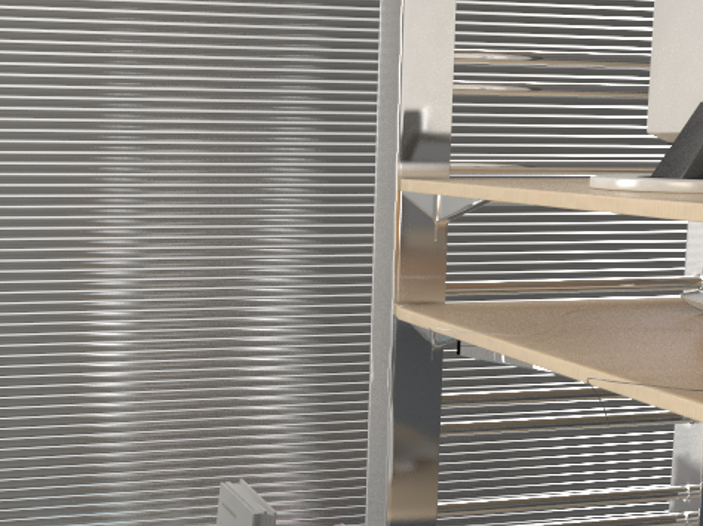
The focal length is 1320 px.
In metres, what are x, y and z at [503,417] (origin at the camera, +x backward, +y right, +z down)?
(-2.81, 0.32, 0.33)

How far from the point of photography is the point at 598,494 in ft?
6.06

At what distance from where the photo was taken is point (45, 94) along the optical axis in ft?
7.86

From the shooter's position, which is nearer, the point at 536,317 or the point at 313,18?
the point at 536,317

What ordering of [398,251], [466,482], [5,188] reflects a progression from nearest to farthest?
[398,251] < [5,188] < [466,482]

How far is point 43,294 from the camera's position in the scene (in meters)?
2.43

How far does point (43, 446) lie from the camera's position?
2.46m

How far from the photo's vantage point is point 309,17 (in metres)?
2.57

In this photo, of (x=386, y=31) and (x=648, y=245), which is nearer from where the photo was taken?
(x=386, y=31)

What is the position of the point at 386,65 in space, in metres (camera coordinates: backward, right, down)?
(-1.69, 0.04, -0.25)

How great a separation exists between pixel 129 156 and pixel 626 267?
3.60ft

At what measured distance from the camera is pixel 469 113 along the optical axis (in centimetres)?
271

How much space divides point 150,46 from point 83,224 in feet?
1.16

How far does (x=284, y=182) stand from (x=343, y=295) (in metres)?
0.26

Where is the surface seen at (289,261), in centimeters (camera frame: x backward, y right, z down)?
(-260, -12, 0)

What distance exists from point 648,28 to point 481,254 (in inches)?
23.1

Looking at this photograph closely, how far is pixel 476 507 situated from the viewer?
178 cm

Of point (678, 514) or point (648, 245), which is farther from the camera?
point (648, 245)

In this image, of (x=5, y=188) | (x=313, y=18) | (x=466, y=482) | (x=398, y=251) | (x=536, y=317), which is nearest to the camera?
(x=536, y=317)

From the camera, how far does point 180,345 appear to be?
253 cm

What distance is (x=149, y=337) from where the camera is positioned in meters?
2.51

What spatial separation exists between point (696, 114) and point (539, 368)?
303mm

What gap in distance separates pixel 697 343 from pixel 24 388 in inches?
56.2
